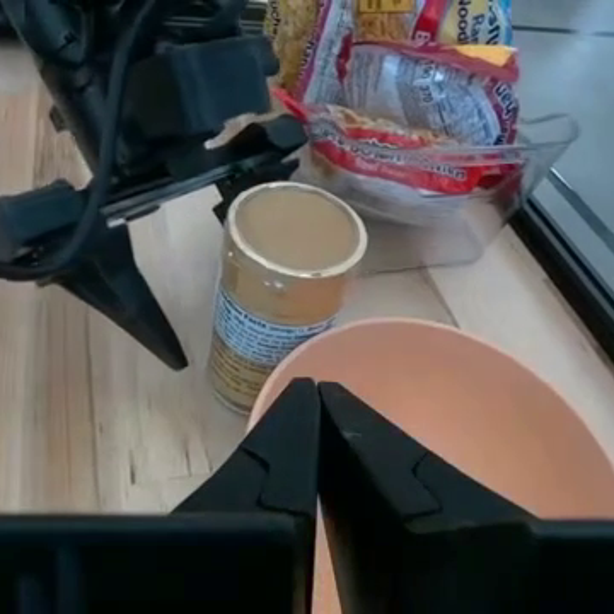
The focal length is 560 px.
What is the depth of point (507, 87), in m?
0.32
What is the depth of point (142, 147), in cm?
24.5
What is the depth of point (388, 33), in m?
0.35
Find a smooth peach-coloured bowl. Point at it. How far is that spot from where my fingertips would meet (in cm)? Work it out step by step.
Where the fingertips would meet: at (320, 405), depth ~ 10.9 cm
Smooth peach-coloured bowl: at (439, 381), depth ~ 26.2 cm
Ahead = object depth - fingertip depth = 26.2 - 10.9 = 15.3 cm
Right of the fingertips ~ 7.1 cm
Down from the fingertips ~ 1.5 cm
Total distance = sqrt(ahead**2 + right**2 + down**2) = sqrt(15.3**2 + 7.1**2 + 1.5**2) = 16.9 cm
